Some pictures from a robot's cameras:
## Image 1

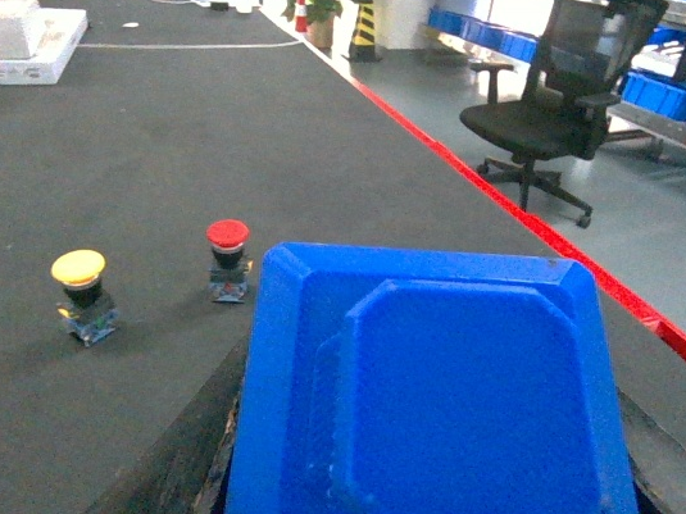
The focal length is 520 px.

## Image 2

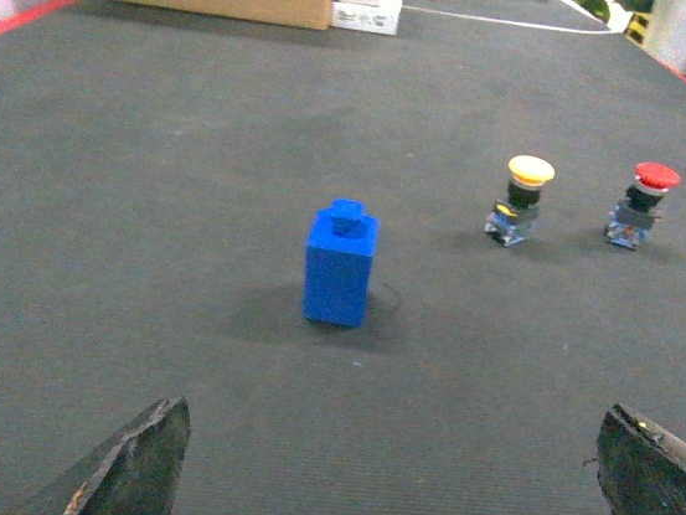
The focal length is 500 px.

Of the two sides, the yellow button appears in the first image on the left.
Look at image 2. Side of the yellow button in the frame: right.
